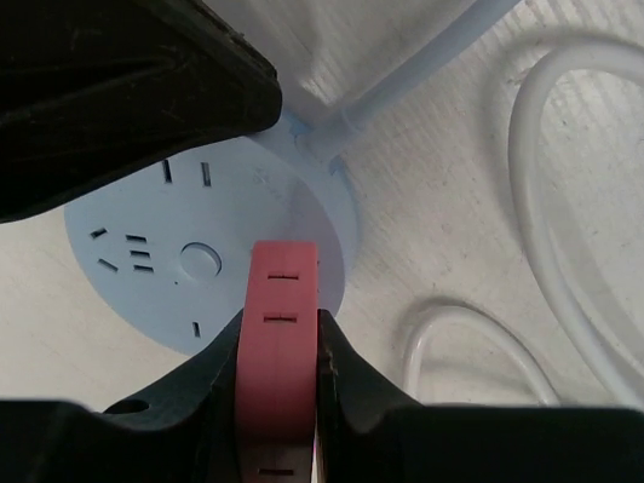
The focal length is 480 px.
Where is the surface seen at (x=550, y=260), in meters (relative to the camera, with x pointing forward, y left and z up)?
(0.156, -0.074, -0.006)

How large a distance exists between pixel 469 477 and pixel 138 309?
0.518 feet

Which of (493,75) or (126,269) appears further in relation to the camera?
(126,269)

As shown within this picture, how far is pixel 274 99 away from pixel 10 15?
0.200ft

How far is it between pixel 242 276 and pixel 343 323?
64 millimetres

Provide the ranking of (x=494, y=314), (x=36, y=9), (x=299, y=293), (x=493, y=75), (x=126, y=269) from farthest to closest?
1. (x=494, y=314)
2. (x=126, y=269)
3. (x=493, y=75)
4. (x=299, y=293)
5. (x=36, y=9)

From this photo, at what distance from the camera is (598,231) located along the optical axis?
0.160 metres

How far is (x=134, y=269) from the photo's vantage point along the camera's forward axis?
160 millimetres

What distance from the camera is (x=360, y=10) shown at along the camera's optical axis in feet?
0.450

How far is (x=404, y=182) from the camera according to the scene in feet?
0.534

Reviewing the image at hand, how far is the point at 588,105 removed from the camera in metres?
0.140

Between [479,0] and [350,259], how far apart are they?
0.085 meters

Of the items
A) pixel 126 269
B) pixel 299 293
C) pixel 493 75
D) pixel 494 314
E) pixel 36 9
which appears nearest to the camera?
pixel 36 9

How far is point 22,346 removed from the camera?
0.842ft

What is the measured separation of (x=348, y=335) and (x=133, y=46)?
14.4cm

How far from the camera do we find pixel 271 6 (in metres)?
0.141

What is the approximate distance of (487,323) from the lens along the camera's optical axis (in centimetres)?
18.4

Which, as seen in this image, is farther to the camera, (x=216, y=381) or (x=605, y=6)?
(x=605, y=6)

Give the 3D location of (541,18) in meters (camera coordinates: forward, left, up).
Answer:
(0.131, -0.059, 0.059)

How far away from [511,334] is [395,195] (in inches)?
2.97

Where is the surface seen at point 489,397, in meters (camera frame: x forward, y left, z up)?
(0.211, -0.075, -0.070)

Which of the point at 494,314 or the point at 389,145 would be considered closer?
the point at 389,145

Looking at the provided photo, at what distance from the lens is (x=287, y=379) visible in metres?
0.094
